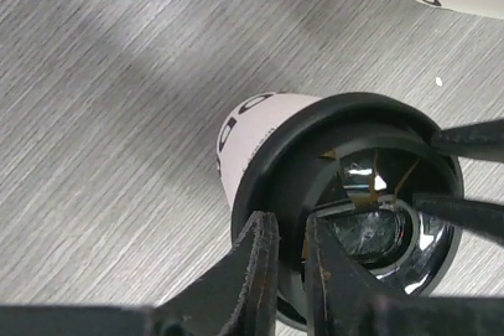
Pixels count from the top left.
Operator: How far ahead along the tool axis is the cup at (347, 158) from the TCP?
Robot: About 1.7 centimetres
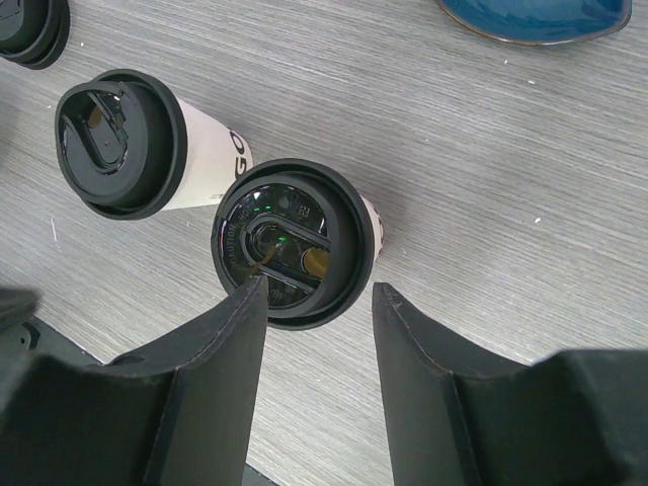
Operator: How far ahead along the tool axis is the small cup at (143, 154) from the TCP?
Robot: About 9.4 centimetres
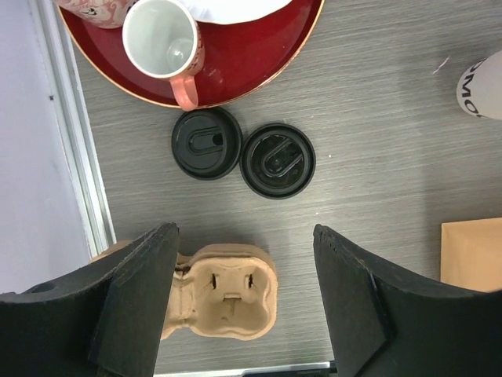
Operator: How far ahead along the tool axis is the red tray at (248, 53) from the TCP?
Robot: About 26.6 centimetres
